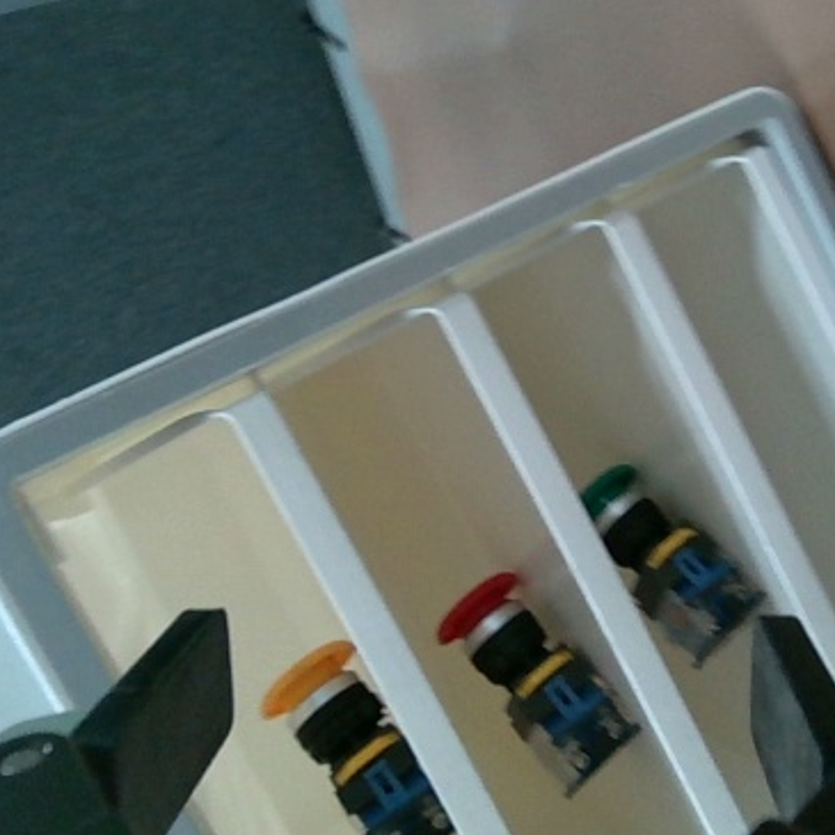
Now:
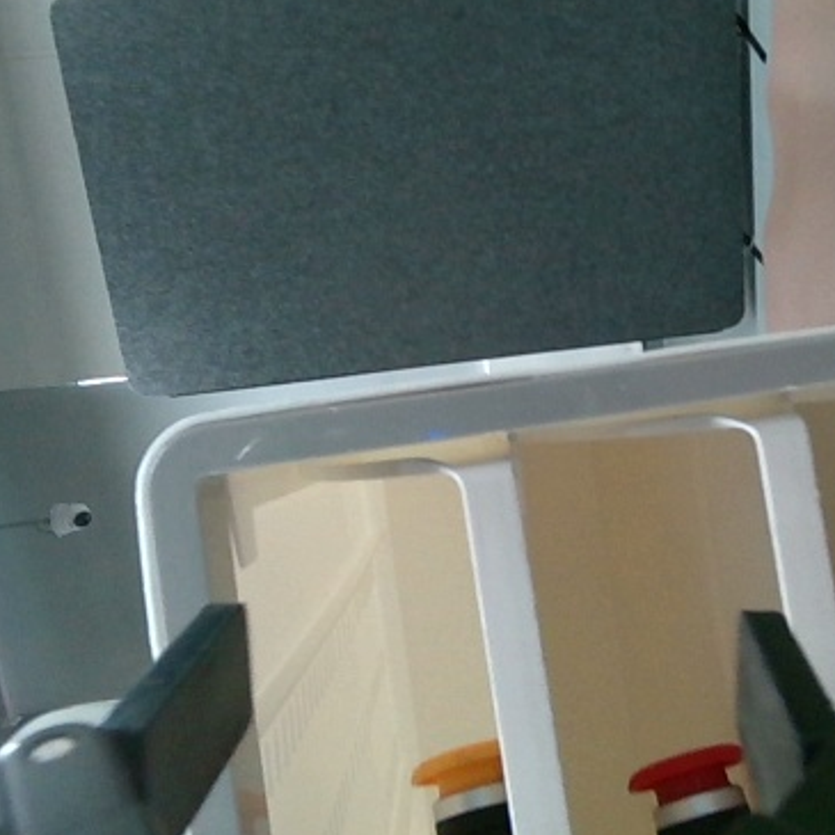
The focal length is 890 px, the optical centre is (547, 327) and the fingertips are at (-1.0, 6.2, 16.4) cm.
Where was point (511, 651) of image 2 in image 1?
[329, 552]
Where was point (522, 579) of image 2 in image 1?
[313, 485]
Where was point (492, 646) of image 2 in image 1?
[313, 554]
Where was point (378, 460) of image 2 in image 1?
[155, 428]
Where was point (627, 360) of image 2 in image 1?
[326, 286]
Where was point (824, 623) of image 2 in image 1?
[540, 451]
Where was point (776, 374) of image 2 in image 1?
[434, 263]
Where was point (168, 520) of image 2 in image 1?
[0, 541]
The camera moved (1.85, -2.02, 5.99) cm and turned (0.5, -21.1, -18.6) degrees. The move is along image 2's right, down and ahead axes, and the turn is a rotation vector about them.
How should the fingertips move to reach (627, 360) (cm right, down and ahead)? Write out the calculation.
In image 1: (326, 286)
Lens distortion: small
Corrected for the turn = (326, 286) rotated by (-0.5, 21.1, 18.6) degrees = (676, 280)
Shift in y = 280 − 360 = -80 px
Pixels from centre = 280 − 327 = -47 px
Depth = (focal length × move down − pixels from centre × move ahead) / shift = (890 × (-2.02) − (-47) × 5.99) / (-80) = (-1797.8 − (-281.53)) / (-80) = -1516.27 / (-80) = 19.0 cm
Right of the camera = (x − centre x) × depth / focal length = (627 − 547) × 19.0 / 890 = 1.7 cm
Down from the camera = (y − centre y) × depth / focal length = (360 − 327) × 19.0 / 890 = 0.7 cm
From the fingertips = (right, down, depth) − fingertips = (1.7, 0.7, 19.0) − (-1.0, 6.2, 16.4) = (2.7, -5.5, 2.6) cm
Would the fingertips close on that exact spot? no
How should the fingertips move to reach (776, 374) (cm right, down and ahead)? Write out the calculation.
In image 1: (434, 263)
Lens distortion: small
Corrected for the turn = (434, 263) rotated by (-0.5, 21.1, 18.6) degrees = (787, 290)
Shift in y = 290 − 374 = -84 px
Pixels from centre = 290 − 327 = -37 px
Depth = (focal length × move down − pixels from centre × move ahead) / shift = (890 × (-2.02) − (-37) × 5.99) / (-84) = (-1797.8 − (-221.63)) / (-84) = -1576.17 / (-84) = 18.8 cm
Right of the camera = (x − centre x) × depth / focal length = (776 − 547) × 18.8 / 890 = 4.8 cm
Down from the camera = (y − centre y) × depth / focal length = (374 − 327) × 18.8 / 890 = 1.0 cm
From the fingertips = (right, down, depth) − fingertips = (4.8, 1.0, 18.8) − (-1.0, 6.2, 16.4) = (5.8, -5.2, 2.4) cm
Would the fingertips close on that exact spot? no
